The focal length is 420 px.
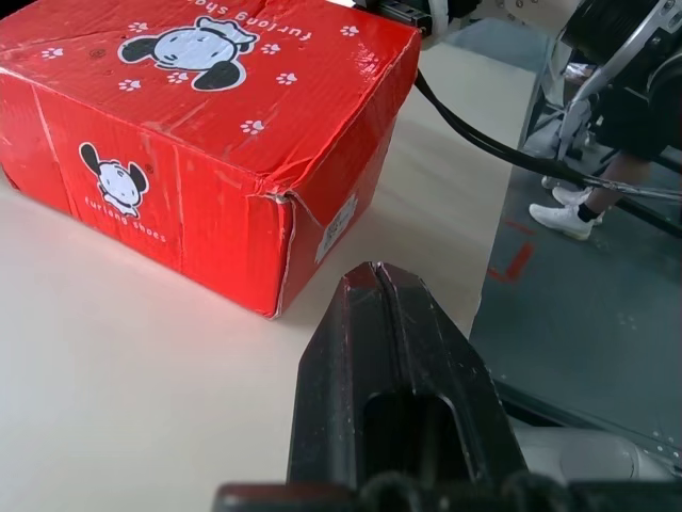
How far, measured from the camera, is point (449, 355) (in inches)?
2.50

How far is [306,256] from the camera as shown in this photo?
19.8cm

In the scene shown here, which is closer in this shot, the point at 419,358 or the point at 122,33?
the point at 419,358

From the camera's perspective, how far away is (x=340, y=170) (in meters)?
0.181

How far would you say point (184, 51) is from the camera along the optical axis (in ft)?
0.644

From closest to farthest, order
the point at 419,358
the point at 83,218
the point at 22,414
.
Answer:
the point at 419,358 < the point at 22,414 < the point at 83,218

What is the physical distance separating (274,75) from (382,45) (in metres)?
0.064

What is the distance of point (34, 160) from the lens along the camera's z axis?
0.200 meters

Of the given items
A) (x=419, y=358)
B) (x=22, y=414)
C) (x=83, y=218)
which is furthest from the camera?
(x=83, y=218)

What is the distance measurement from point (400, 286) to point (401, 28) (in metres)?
0.205

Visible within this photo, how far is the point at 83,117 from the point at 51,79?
0.023 meters

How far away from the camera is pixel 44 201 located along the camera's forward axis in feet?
0.726

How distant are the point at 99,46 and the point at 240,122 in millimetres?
86

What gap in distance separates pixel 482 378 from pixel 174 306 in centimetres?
17.0

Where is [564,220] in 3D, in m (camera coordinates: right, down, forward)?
(0.684, -0.120, 1.277)

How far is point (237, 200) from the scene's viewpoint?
16.1cm

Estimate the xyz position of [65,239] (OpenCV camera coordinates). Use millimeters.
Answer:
(-141, -10, 211)

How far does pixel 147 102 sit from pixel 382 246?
0.158 meters

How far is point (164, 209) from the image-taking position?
18.2 cm

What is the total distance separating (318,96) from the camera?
0.185m

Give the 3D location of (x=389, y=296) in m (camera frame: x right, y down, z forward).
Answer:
(0.009, 0.007, 0.075)

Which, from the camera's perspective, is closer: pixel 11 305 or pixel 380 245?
pixel 11 305

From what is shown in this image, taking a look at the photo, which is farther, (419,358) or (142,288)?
(142,288)
